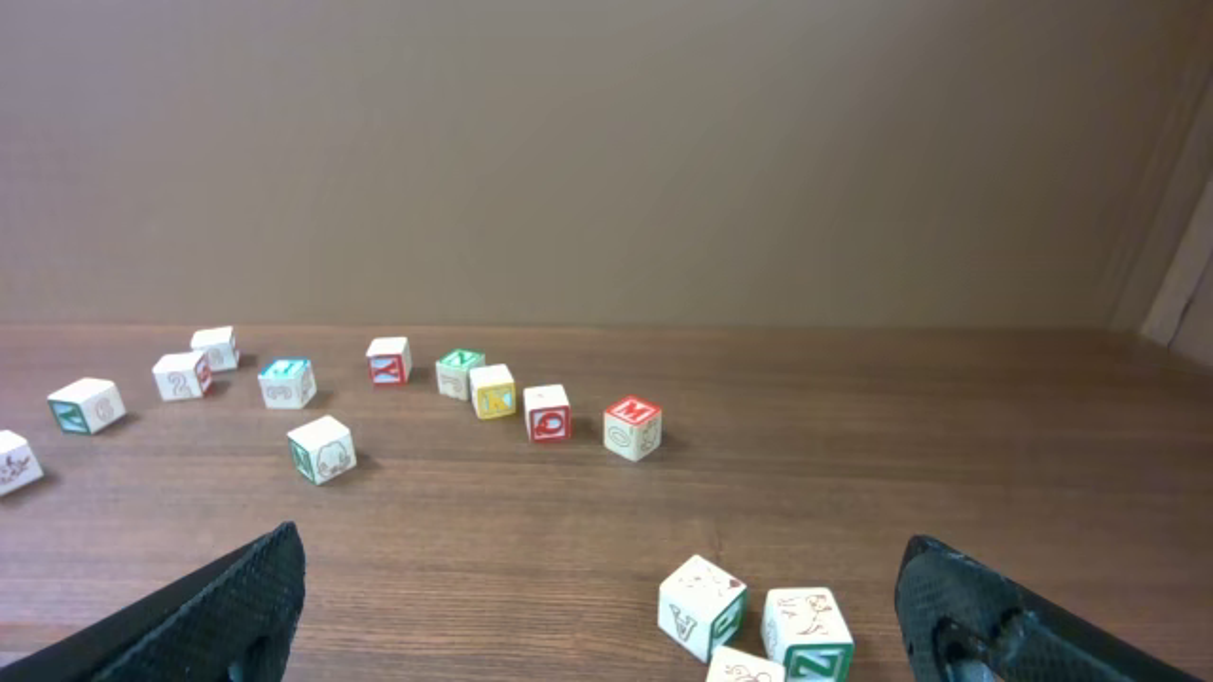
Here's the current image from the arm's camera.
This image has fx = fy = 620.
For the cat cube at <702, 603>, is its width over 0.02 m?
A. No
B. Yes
B
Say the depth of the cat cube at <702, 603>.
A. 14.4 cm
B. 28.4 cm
B
